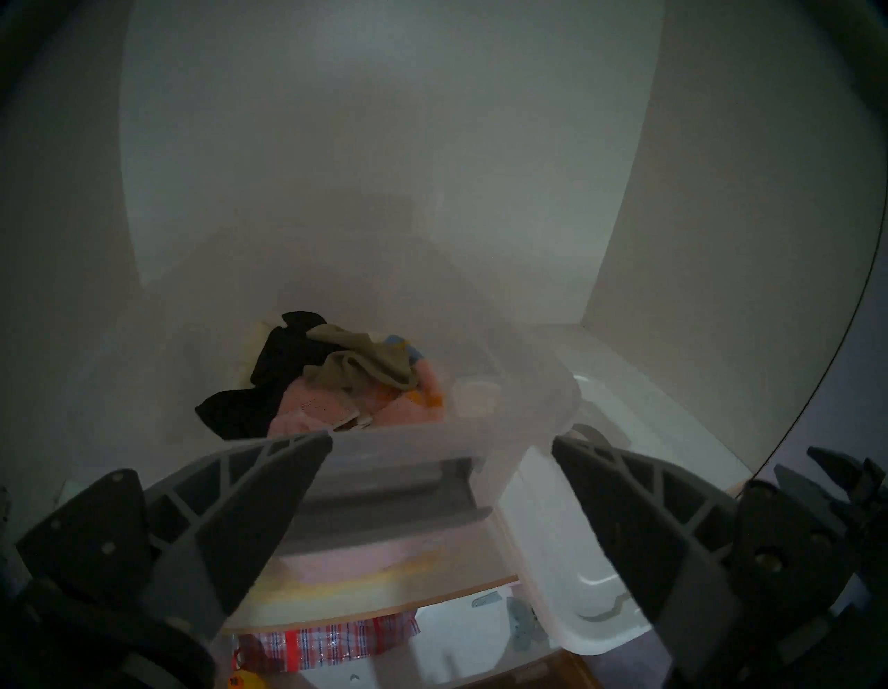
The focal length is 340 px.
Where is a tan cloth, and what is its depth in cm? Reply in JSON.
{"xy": [368, 359], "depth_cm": 39.6}
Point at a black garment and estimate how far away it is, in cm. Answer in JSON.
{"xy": [236, 415], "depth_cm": 32.3}
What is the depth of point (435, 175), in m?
0.590
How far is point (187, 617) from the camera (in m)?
0.048
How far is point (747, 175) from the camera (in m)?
0.454
